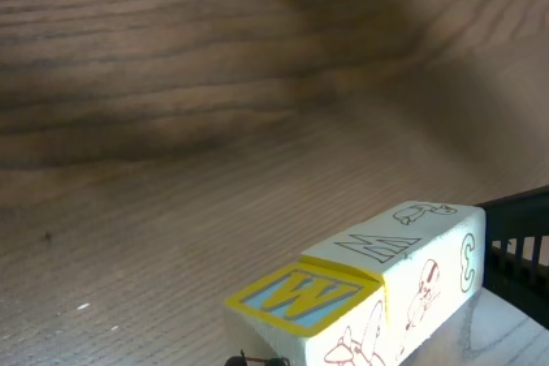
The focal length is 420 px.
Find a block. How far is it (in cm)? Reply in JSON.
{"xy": [341, 313], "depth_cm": 9.3}
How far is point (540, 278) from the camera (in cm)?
14.0
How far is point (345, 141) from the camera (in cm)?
28.6
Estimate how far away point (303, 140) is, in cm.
26.8
